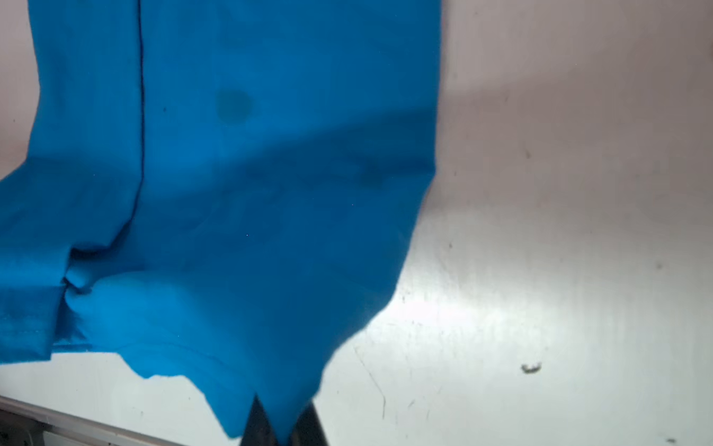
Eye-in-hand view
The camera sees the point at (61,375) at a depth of 258 mm.
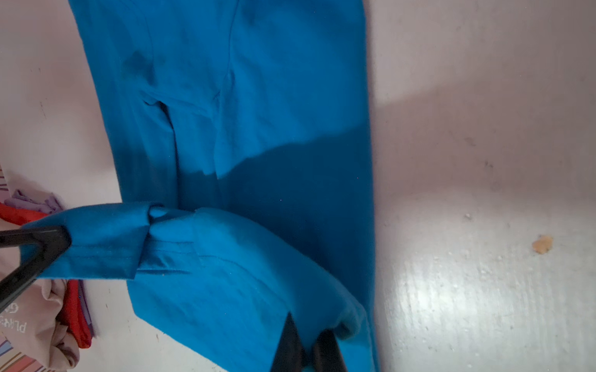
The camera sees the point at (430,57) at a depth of 106 mm.
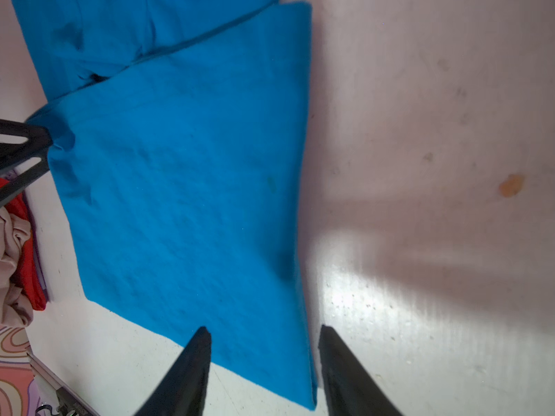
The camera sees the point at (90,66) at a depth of 152 mm.
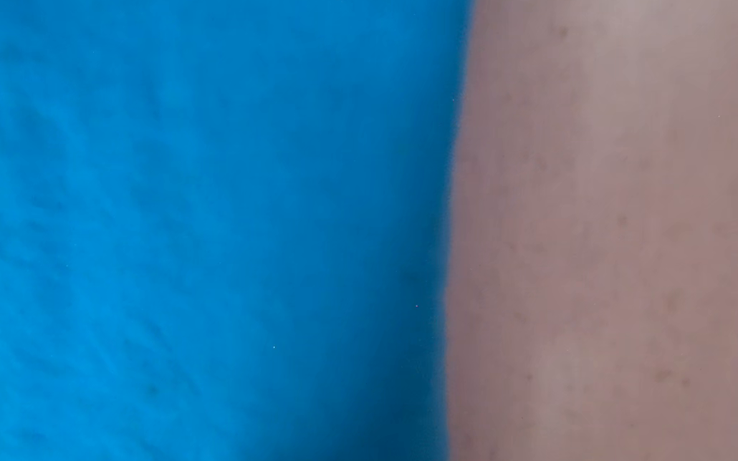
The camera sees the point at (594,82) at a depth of 71 mm.
